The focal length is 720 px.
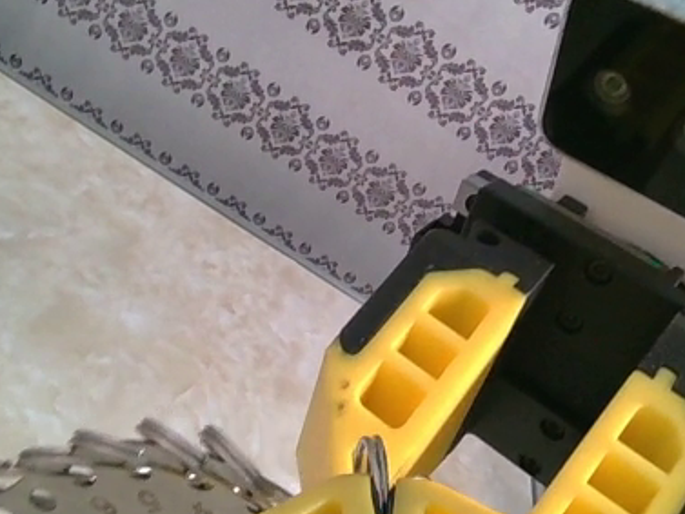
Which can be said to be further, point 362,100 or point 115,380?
point 362,100

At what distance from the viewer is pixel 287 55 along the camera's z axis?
701mm

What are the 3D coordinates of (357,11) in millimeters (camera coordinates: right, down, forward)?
(14, -230, 669)

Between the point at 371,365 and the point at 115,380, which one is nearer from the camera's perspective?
the point at 371,365

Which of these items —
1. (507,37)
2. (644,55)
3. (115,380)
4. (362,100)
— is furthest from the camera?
(362,100)

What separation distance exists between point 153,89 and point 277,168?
0.486 ft

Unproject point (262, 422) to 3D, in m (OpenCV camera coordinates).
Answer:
(-0.058, 0.121, 0.528)

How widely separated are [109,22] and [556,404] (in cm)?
66.8

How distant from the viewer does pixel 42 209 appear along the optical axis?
1.847 feet

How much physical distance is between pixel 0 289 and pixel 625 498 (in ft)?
1.493

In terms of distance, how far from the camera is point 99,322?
514 mm

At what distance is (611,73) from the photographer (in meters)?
0.131

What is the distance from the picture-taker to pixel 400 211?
0.758 meters

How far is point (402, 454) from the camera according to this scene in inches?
5.05

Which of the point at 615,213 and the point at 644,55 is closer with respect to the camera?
the point at 644,55

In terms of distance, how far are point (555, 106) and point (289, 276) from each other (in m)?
0.546

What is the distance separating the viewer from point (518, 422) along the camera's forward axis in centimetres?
18.2

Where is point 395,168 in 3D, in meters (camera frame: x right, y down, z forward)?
(0.055, -0.092, 0.737)

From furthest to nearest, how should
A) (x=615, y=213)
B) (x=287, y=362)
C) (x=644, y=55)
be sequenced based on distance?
(x=287, y=362) > (x=615, y=213) > (x=644, y=55)

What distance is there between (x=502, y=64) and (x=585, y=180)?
528 millimetres

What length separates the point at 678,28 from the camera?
0.116m

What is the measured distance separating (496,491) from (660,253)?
494 millimetres

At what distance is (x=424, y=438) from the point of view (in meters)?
0.132
